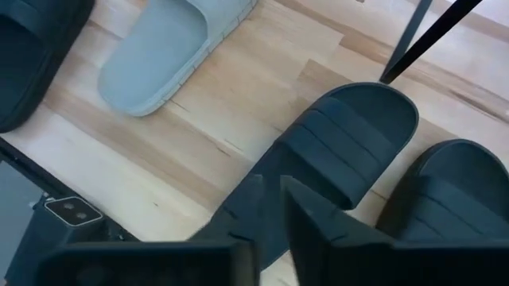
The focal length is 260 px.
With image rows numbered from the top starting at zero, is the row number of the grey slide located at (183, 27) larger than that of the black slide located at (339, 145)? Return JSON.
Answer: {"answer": "no"}
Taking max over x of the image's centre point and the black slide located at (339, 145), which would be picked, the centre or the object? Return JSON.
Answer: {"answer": "the object"}
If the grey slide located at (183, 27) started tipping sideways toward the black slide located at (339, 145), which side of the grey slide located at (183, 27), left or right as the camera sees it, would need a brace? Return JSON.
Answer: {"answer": "right"}
